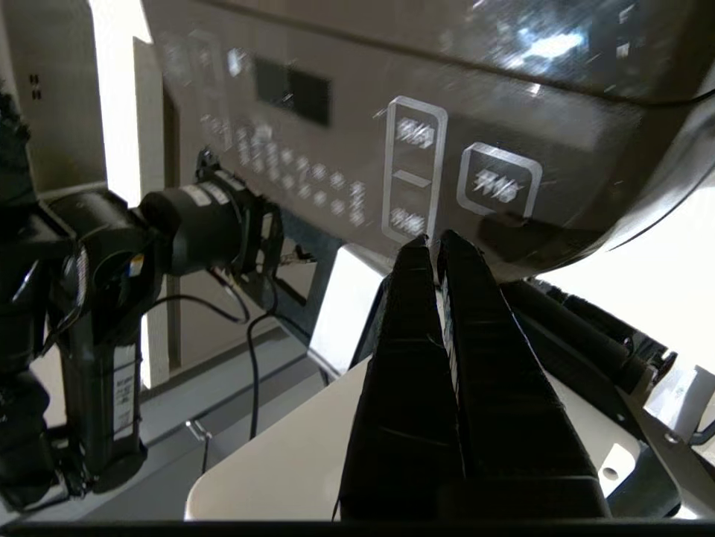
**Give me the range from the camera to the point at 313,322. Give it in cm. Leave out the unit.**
48.9

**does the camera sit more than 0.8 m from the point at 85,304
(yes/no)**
no

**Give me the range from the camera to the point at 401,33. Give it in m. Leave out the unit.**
0.138

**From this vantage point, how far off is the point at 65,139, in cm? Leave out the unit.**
119.1

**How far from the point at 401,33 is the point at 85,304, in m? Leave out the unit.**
0.374

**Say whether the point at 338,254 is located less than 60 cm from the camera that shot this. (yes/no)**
yes

